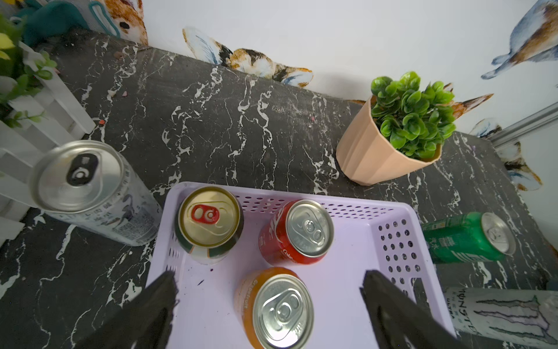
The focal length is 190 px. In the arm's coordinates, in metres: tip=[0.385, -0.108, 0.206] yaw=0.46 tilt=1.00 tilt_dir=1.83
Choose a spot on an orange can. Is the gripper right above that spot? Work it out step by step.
Orange can: pixel (274, 308)
Spot straight below the gripper: (230, 282)
Error right in the image ≈ 0.026 m
Error up in the image ≈ -0.019 m
Image right, in the arm's axes = (cos(yaw), sin(yaw)) = (cos(0.46), sin(0.46)) = (0.896, 0.444)
Image up, in the arm's axes = (-sin(yaw), cos(yaw)) = (-0.444, 0.896)
Move = error right × image right + error up × image up = 0.026 × (0.896, 0.444) + (-0.019) × (-0.444, 0.896) = (0.032, -0.005) m
Goal = tip + move = (0.385, -0.108) + (0.032, -0.005) = (0.417, -0.113) m
Length of the move = √(0.032² + (-0.005)²) = 0.032 m
Lined up (within 0.02 m)? 0.032 ≥ 0.02, so no
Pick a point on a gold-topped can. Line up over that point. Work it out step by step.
Gold-topped can: pixel (210, 217)
Spot straight below the gripper: (230, 282)
Error right in the image ≈ -0.036 m
Error up in the image ≈ 0.050 m
Image right, in the arm's axes = (cos(yaw), sin(yaw)) = (cos(0.46), sin(0.46)) = (0.896, 0.444)
Image up, in the arm's axes = (-sin(yaw), cos(yaw)) = (-0.444, 0.896)
Move = error right × image right + error up × image up = -0.036 × (0.896, 0.444) + 0.050 × (-0.444, 0.896) = (-0.054, 0.029) m
Goal = tip + move = (0.385, -0.108) + (-0.054, 0.029) = (0.331, -0.079) m
Length of the move = √((-0.054)² + 0.029²) = 0.061 m
Already lined up (within 0.02 m)? 0.061 ≥ 0.02, so no
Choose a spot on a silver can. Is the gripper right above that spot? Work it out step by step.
Silver can: pixel (88, 189)
Spot straight below the gripper: (230, 282)
Error right in the image ≈ -0.120 m
Error up in the image ≈ 0.055 m
Image right, in the arm's axes = (cos(yaw), sin(yaw)) = (cos(0.46), sin(0.46)) = (0.896, 0.444)
Image up, in the arm's axes = (-sin(yaw), cos(yaw)) = (-0.444, 0.896)
Move = error right × image right + error up × image up = -0.120 × (0.896, 0.444) + 0.055 × (-0.444, 0.896) = (-0.132, -0.004) m
Goal = tip + move = (0.385, -0.108) + (-0.132, -0.004) = (0.253, -0.112) m
Length of the move = √((-0.132)² + (-0.004)²) = 0.132 m
Lined up (within 0.02 m)? 0.132 ≥ 0.02, so no
